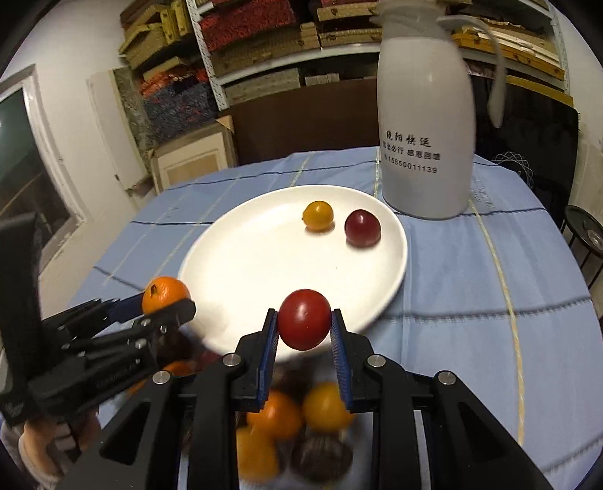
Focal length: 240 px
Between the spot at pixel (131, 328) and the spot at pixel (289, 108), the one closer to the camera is the spot at pixel (131, 328).
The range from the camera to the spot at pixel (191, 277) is 26.0 centimetres.
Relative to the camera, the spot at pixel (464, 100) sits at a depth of 18.5 centimetres.
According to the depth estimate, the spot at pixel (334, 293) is 22.6 centimetres from the camera.
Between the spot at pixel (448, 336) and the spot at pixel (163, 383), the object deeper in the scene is the spot at pixel (448, 336).
